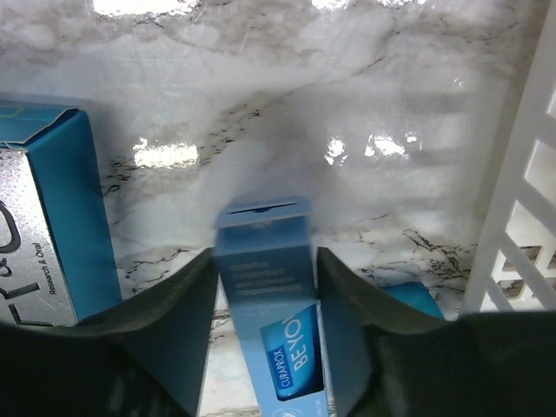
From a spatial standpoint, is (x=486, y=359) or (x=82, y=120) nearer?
(x=486, y=359)

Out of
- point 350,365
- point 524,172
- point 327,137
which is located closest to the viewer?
point 350,365

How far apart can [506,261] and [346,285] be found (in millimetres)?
72

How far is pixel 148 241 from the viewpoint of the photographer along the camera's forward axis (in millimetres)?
160

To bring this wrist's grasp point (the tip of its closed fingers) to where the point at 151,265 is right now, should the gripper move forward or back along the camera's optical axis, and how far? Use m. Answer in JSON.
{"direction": "forward", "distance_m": 0.019}

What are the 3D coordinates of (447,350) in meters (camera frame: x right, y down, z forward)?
(0.022, 0.018, 0.044)

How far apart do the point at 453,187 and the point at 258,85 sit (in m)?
0.095

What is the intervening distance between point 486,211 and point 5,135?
0.187 metres

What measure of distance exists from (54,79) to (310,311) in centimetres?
12.8

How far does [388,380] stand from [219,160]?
10.4cm

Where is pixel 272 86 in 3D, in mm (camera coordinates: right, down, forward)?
(-3, -45, 125)

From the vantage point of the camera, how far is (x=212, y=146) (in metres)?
0.136

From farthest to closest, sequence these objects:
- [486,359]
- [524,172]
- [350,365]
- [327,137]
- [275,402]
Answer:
1. [275,402]
2. [327,137]
3. [524,172]
4. [350,365]
5. [486,359]

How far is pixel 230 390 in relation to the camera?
22.9 cm

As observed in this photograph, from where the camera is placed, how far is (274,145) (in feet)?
0.450

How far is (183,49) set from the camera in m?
0.117

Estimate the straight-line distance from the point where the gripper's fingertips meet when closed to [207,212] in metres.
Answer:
0.033

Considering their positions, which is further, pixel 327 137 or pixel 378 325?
pixel 327 137

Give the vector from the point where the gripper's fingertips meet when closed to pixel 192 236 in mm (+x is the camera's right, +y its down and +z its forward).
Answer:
(-35, -7, 11)

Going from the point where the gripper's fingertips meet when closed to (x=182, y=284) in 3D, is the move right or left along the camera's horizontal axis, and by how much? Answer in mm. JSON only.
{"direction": "left", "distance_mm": 24}

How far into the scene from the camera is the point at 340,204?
153 millimetres

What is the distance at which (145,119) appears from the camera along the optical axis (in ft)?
0.425

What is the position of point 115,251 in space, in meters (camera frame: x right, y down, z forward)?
(-0.079, 0.020, 0.162)

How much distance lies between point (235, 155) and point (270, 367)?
0.093 m

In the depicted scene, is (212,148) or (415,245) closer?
(212,148)

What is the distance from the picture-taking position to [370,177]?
0.480ft

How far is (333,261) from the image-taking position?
0.410 ft
